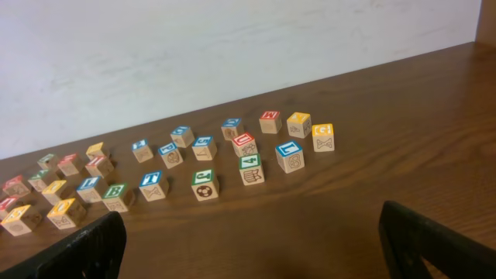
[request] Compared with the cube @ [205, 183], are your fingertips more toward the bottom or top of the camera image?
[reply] Bottom.
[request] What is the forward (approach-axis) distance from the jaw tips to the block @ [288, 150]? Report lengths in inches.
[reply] About 9.5 inches.
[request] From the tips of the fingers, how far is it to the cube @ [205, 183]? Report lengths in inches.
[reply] About 9.8 inches.
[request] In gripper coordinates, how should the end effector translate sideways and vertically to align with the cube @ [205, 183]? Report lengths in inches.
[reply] Left by 2.1 inches; down by 4.8 inches.
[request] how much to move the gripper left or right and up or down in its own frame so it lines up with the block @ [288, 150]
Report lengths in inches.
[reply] Right by 2.3 inches; down by 3.5 inches.
